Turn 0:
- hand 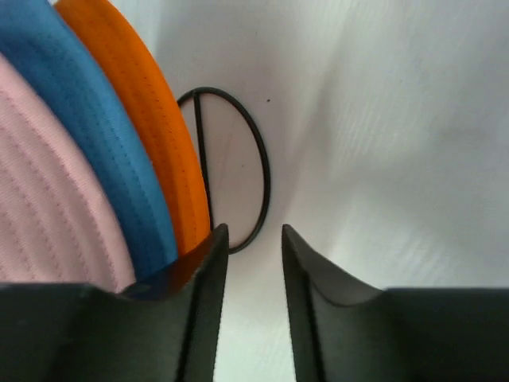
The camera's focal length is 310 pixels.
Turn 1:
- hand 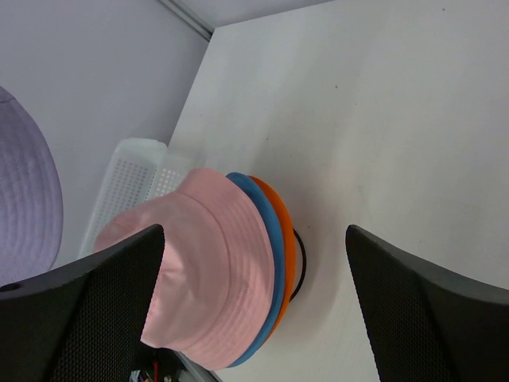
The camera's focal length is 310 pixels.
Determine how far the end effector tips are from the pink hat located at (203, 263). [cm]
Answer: Approx. 18.2 centimetres.
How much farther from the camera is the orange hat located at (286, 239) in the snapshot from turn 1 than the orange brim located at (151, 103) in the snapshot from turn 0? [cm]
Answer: 25.6 centimetres.
